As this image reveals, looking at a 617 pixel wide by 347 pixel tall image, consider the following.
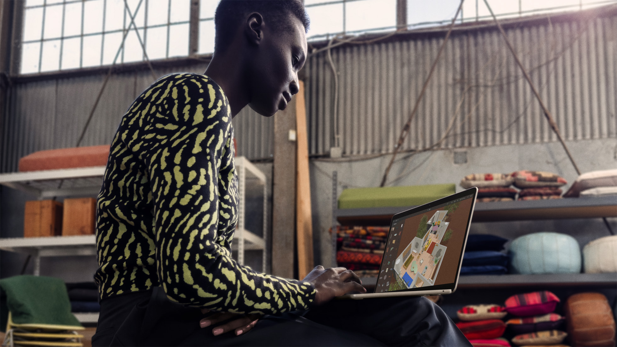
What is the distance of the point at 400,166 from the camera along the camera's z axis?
366cm

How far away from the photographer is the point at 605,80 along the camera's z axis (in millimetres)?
3434

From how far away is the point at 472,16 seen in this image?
12.3 feet

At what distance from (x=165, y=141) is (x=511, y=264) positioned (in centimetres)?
258

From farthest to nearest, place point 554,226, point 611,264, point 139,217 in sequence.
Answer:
point 554,226 → point 611,264 → point 139,217

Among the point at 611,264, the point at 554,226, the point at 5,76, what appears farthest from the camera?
the point at 5,76

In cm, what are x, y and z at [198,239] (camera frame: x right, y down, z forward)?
(-13, 8, 69)

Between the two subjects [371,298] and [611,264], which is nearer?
[371,298]

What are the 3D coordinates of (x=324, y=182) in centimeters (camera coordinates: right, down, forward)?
(10, 6, 376)

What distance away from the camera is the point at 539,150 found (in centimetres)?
345

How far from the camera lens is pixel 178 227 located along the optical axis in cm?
68

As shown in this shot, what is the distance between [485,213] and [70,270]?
9.24 feet

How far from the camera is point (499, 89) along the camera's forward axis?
3.60 m

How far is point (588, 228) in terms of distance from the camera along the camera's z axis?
3252 mm

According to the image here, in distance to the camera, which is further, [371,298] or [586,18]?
[586,18]

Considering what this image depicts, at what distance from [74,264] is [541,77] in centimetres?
333

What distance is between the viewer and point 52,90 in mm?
4391

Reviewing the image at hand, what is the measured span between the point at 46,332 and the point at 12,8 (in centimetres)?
282

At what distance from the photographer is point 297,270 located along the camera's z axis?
358 cm

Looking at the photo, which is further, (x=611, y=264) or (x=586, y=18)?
(x=586, y=18)

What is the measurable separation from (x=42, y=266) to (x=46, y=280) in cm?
102

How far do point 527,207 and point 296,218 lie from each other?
1378 mm

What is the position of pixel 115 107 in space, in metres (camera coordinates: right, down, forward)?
(-1.42, -0.48, 4.23)
